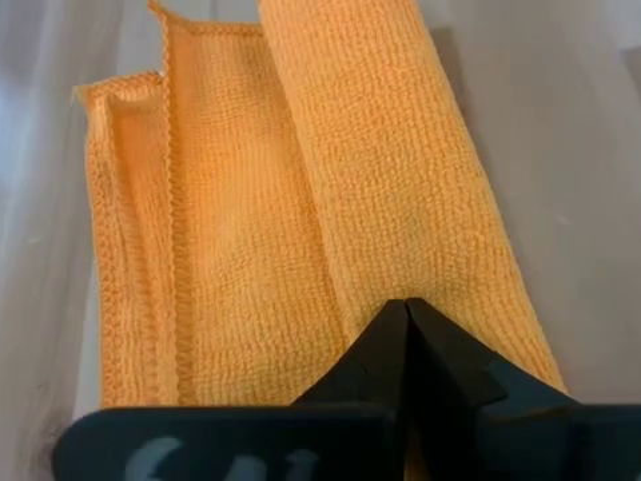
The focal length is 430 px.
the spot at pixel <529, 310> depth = 8.8 cm
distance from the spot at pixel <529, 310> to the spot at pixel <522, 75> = 6.3 cm
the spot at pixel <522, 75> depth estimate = 10.9 cm
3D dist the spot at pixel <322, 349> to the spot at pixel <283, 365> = 1.0 cm
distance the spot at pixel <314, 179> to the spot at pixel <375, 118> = 2.2 cm
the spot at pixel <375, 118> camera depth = 11.0 cm
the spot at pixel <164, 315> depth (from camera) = 12.0 cm
